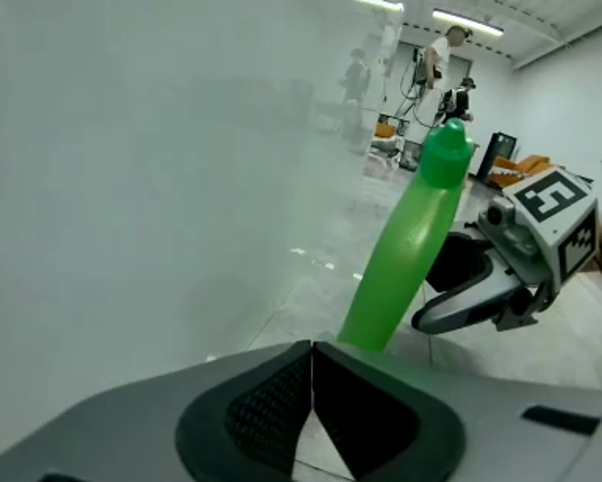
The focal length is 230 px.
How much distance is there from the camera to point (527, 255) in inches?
6.22

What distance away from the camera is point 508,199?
0.609ft

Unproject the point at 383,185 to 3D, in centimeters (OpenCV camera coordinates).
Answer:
(42.2, -28.1, 114.0)

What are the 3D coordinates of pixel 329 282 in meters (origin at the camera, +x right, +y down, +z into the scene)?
(0.045, 0.068, 0.380)

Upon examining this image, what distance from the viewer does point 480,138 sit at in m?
4.07

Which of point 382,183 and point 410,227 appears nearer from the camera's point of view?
point 410,227

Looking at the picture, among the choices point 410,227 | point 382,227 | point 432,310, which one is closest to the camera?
point 410,227

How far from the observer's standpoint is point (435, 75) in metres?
1.97

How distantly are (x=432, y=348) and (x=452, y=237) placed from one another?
6.36 inches

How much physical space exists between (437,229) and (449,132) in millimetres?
59

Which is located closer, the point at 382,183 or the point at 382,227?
the point at 382,227

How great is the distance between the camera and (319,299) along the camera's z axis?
342mm

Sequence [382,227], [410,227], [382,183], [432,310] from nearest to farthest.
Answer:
[410,227]
[432,310]
[382,227]
[382,183]

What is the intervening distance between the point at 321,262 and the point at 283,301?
4.84 inches

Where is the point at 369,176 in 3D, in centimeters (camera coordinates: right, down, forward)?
(39.4, -37.1, 128.9)

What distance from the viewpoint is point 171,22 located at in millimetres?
64

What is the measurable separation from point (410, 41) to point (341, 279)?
20.786 ft

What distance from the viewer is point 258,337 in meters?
0.27

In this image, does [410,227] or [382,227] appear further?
[382,227]

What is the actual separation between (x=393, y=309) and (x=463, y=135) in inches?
4.62

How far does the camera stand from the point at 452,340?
0.977ft

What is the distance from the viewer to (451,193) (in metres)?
0.13

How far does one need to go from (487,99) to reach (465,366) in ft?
19.98
